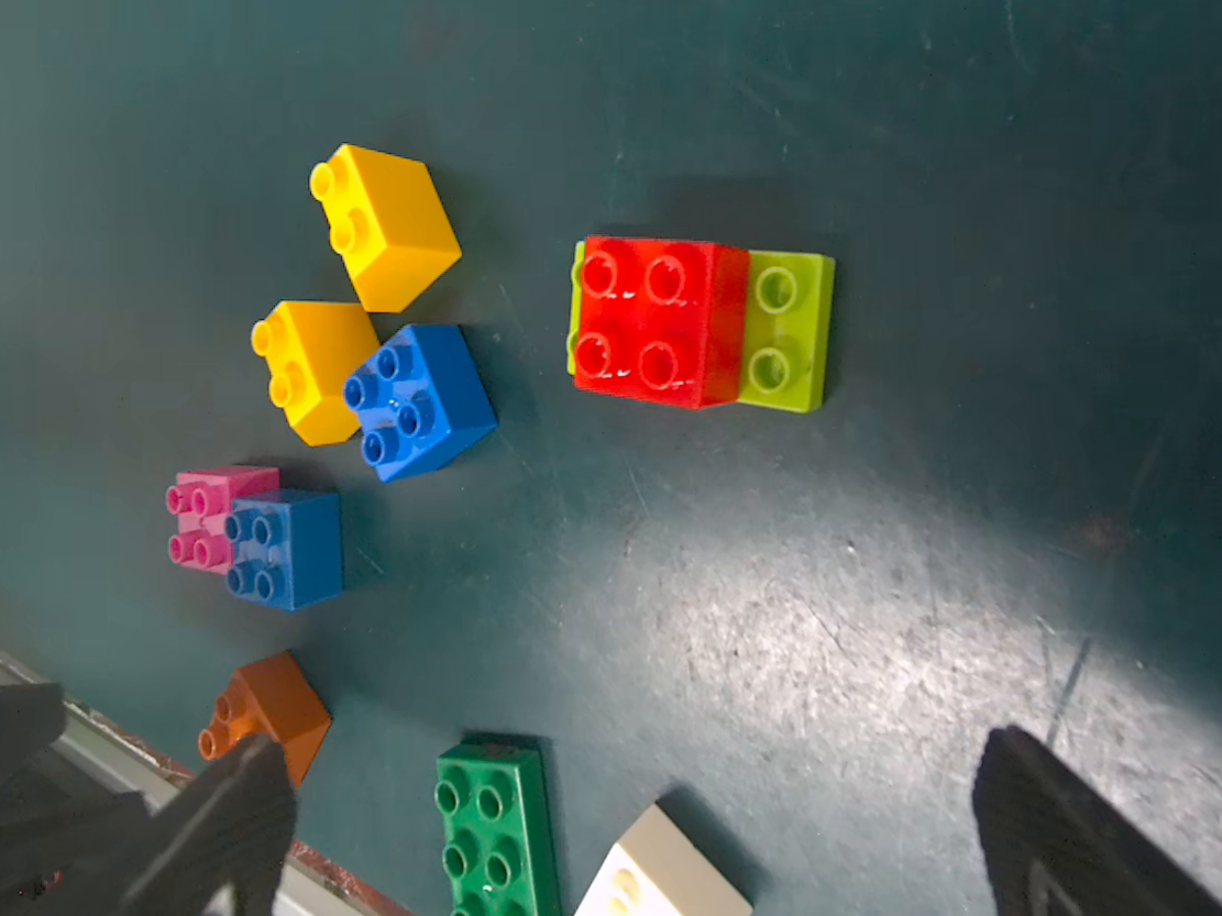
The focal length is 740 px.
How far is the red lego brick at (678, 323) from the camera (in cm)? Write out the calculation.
Physical size ≈ 3.8 cm
Opposite edges: (578, 315), (743, 329)
Size in pixels = √((743 − 578)² + (329 − 315)²) = 166 px
Distance from the camera = focal length × physical size ÷ size in pixels = 740 × 3.8 ÷ 166 = 16.9 cm
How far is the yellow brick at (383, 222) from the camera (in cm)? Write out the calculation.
Physical size ≈ 3.3 cm
Opposite edges: (331, 245), (439, 199)
Size in pixels = √((439 − 331)² + (245 − 199)²) = 117 px
Distance from the camera = focal length × physical size ÷ size in pixels = 740 × 3.3 ÷ 117 = 20.9 cm
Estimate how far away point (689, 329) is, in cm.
16.2
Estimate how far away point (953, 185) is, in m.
0.153
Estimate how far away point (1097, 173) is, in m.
0.140
